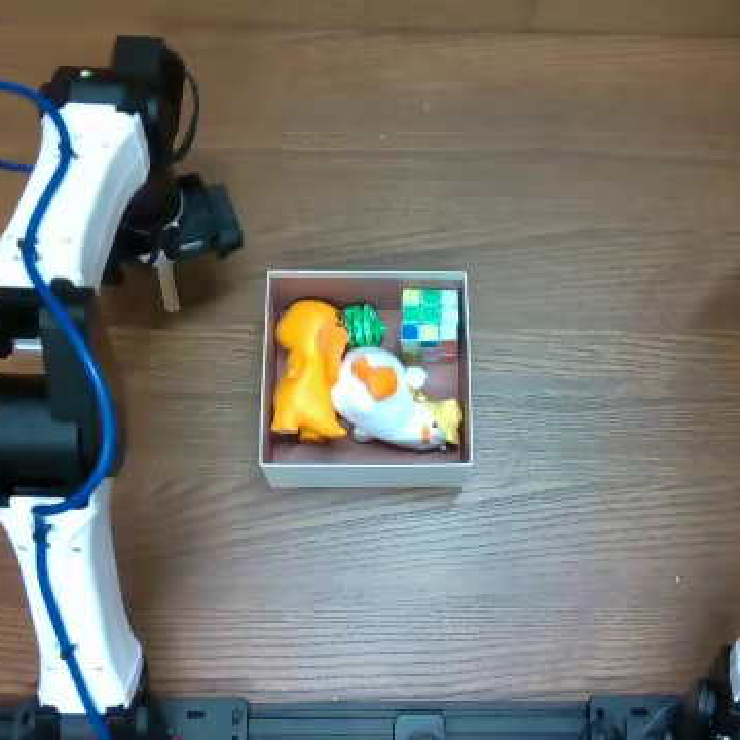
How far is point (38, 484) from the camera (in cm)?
58.3
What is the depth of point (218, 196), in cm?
87.5
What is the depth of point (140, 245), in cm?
82.2
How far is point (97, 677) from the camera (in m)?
0.65
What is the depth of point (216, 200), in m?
0.87
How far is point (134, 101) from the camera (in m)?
0.65
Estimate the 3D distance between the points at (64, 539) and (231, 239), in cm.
35.4
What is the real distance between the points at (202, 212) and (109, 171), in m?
0.22
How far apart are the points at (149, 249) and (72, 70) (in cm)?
18.7
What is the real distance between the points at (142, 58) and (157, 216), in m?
0.13
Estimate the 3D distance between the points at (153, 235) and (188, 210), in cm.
4.6
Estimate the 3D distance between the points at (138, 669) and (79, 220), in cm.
34.0
